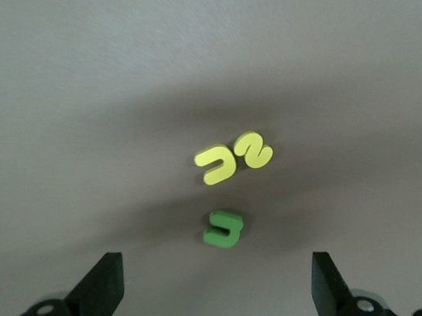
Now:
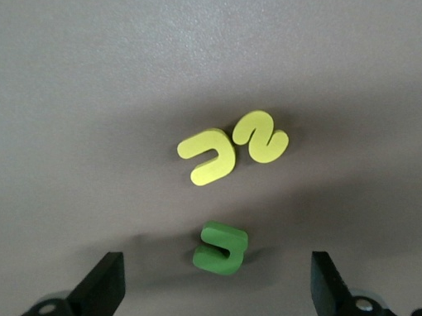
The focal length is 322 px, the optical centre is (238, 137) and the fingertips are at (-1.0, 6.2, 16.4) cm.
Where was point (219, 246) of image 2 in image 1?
[222, 227]
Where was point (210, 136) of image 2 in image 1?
[218, 150]
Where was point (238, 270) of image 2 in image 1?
[236, 242]
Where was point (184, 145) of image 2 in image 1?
[200, 157]
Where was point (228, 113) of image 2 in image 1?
[230, 131]
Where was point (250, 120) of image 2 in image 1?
[246, 139]
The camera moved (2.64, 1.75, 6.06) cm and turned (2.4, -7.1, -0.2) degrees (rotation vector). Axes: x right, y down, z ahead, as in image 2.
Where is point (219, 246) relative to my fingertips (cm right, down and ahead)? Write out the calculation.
Same point in image 1: (222, 227)
Lens distortion: small
Corrected for the turn = (222, 227) rotated by (-2.4, 7.1, 0.2) degrees = (262, 242)
Shift in x = 262 - 219 = 43 px
Pixels from centre = 262 - 238 = 24 px
Depth = (focal length × move right - pixels from centre × move ahead) / shift = (322 × 2.64 - 24 × 6.06) / 43 = (850.08 - 145.44) / 43 = 704.64 / 43 = 16.4 cm
Right of the camera = (x - centre x) × depth / focal length = (219 - 238) × 16.4 / 322 = -1.0 cm
Down from the camera = (y - centre y) × depth / focal length = (246 - 137) × 16.4 / 322 = 5.6 cm
Offset = (right, down, depth) - fingertips = (-1.0, 5.6, 16.4) - (-1.0, 6.2, 16.4) = (0.0, -0.6, 0.0) cm
Between the fingers? yes
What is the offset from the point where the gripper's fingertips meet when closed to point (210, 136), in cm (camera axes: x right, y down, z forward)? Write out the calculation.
Same point in image 1: (218, 150)
Lens distortion: small
Corrected for the turn = (218, 150) rotated by (-2.4, 7.1, 0.2) degrees = (258, 164)
Shift in x = 258 - 210 = 48 px
Pixels from centre = 258 - 238 = 20 px
Depth = (focal length × move right - pixels from centre × move ahead) / shift = (322 × 2.64 - 20 × 6.06) / 48 = (850.08 - 121.2) / 48 = 728.88 / 48 = 15.2 cm
Right of the camera = (x - centre x) × depth / focal length = (210 - 238) × 15.2 / 322 = -1.3 cm
Down from the camera = (y - centre y) × depth / focal length = (136 - 137) × 15.2 / 322 = 0.0 cm
Offset = (right, down, depth) - fingertips = (-1.3, 0.0, 15.2) - (-1.0, 6.2, 16.4) = (-0.3, -6.2, -1.2) cm
Between the fingers? no
